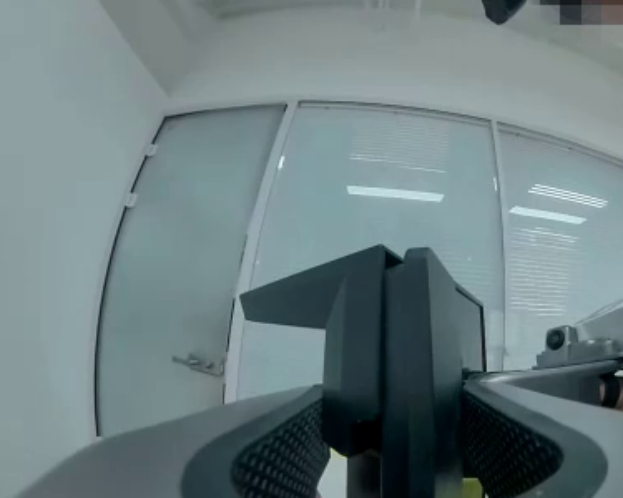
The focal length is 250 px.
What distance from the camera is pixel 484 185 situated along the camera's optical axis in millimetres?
986

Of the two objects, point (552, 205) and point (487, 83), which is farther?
point (487, 83)

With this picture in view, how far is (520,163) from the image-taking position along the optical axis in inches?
38.10

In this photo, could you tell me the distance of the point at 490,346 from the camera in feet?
2.611

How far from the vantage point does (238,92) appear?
1493 millimetres

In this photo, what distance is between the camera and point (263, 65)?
154.3cm

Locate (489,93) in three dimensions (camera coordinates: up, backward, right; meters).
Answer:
(0.971, -1.112, 0.977)

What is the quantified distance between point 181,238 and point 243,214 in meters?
0.352

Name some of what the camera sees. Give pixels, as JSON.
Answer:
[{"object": "telephone", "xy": [404, 384]}]

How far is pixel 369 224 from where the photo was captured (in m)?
1.065

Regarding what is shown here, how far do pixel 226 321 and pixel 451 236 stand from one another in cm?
103.2

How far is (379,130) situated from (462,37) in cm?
115.7

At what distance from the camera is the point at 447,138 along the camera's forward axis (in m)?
1.099

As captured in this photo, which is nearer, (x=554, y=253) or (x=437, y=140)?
(x=554, y=253)

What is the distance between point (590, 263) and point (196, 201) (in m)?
2.039

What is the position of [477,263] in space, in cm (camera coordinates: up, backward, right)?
(-5.6, -90.2, 69.4)

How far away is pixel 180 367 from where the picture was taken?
1.096 meters
